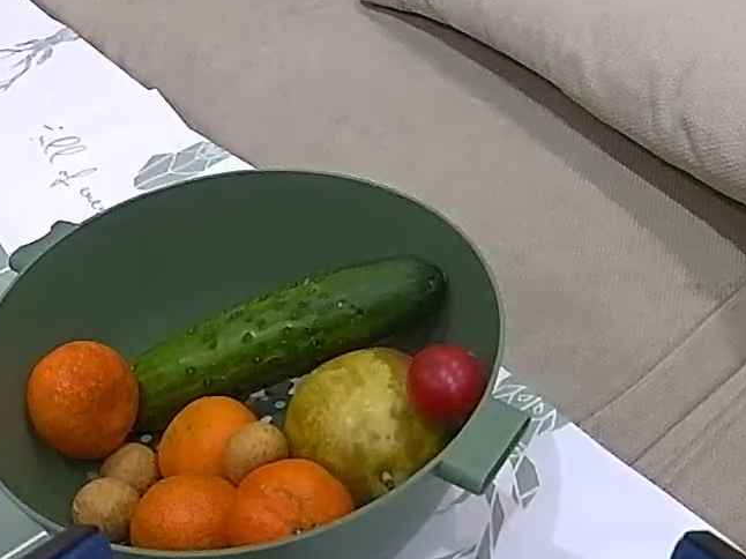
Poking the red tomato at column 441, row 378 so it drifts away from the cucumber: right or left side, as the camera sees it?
Left
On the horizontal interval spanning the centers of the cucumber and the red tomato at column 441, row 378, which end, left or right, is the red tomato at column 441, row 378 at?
Right
